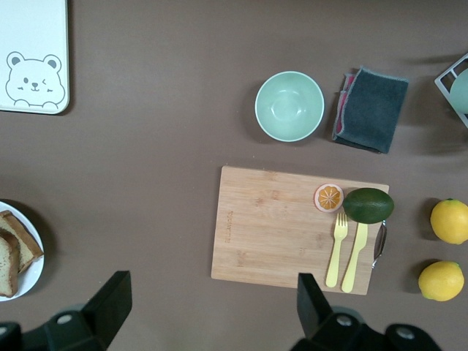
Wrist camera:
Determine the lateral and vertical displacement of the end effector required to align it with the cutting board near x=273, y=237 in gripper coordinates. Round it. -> 4 inches to the right, 4 inches down
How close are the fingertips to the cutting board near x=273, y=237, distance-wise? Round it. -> 17 inches
